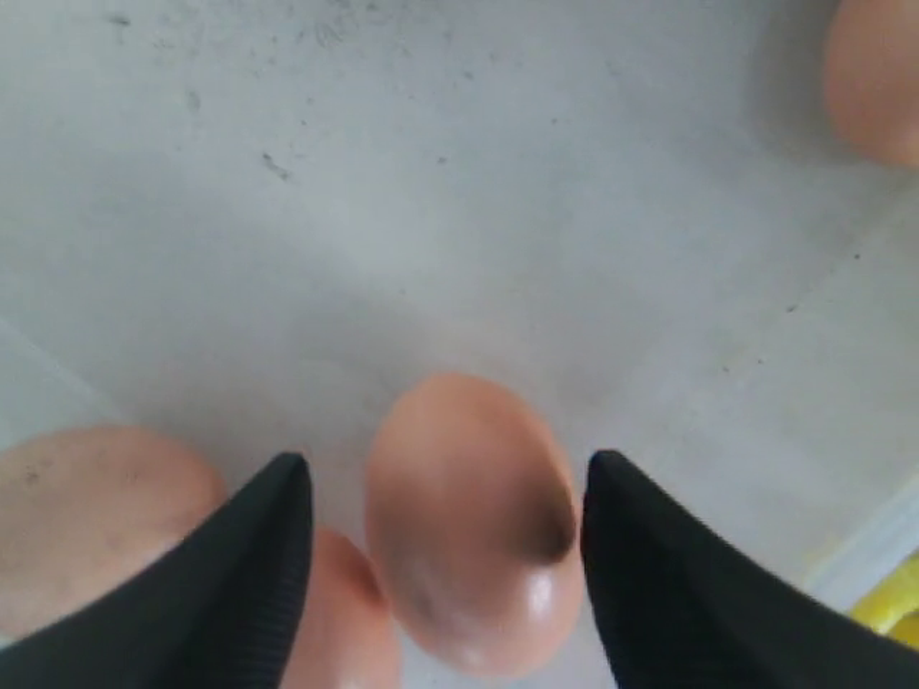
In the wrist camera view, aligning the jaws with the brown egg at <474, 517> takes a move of 0 cm right and 1 cm down.
